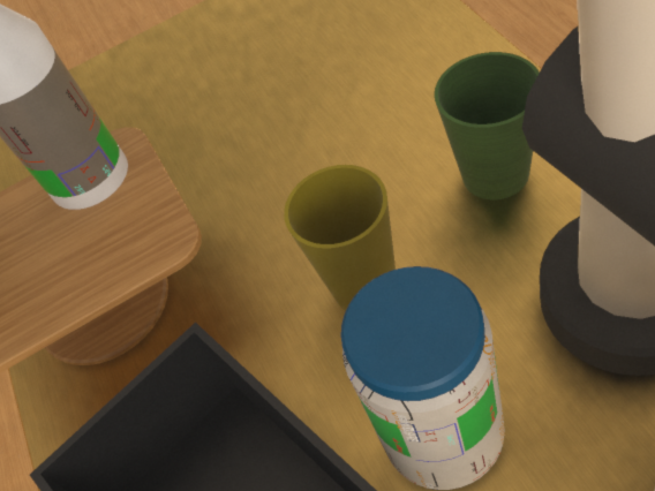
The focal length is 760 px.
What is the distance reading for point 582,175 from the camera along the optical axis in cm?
39.6

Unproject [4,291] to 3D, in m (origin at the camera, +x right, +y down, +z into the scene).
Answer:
(-0.237, 0.034, 0.560)

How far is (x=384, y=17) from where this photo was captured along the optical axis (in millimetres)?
784

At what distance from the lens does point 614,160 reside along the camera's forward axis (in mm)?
370

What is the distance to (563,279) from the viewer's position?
0.517 meters

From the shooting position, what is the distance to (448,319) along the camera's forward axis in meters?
0.390

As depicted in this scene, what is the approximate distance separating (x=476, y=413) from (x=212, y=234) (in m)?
0.329

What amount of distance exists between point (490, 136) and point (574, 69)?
0.512 ft

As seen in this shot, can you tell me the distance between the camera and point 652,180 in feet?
1.165

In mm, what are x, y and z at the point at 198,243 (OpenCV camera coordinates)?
(-92, -1, 547)

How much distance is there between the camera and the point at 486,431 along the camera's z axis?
43.9 cm

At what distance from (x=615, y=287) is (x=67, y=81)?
0.392 metres

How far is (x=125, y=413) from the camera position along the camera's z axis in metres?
0.494

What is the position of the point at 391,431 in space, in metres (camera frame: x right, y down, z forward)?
(0.036, 0.104, 0.421)

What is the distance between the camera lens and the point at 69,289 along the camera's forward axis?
1.790ft
